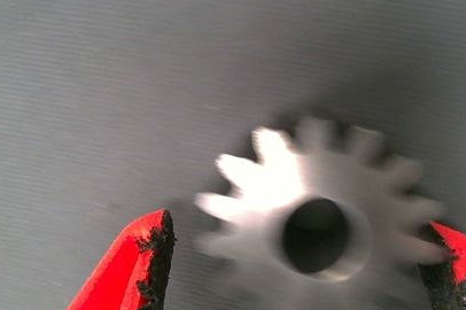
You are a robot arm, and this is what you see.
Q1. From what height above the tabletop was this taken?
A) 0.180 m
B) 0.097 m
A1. B

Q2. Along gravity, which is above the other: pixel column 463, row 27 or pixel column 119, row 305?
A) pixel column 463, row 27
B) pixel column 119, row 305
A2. B

